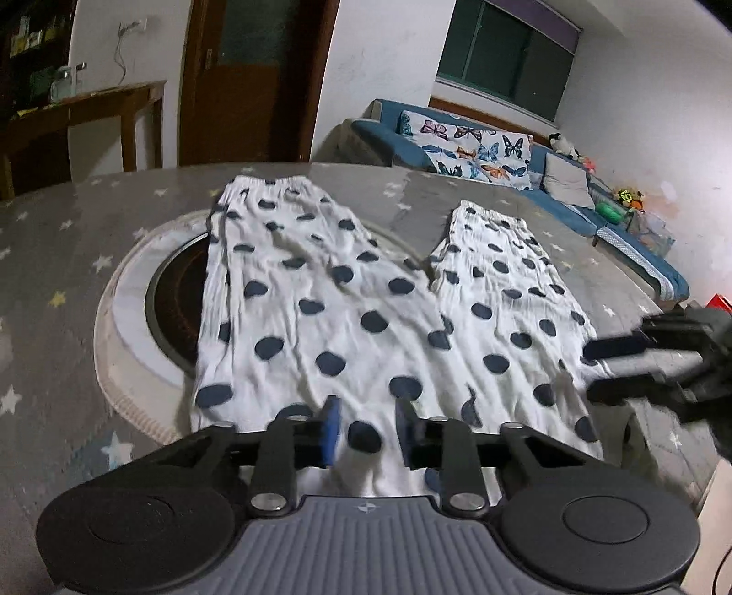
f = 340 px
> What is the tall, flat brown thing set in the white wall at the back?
A wooden door.
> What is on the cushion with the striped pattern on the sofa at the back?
It has butterflies, not stripes.
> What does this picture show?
A white cloth with dark spots is spread over a grey surface with star shapes, with black gripper parts in front and a sofa and a wooden door behind.
> what is distance of the spot at pixel (419, 507) to the camera
0.2 ft
> How far does the camera sit from the blue sofa at (410, 150)?
4.6 ft
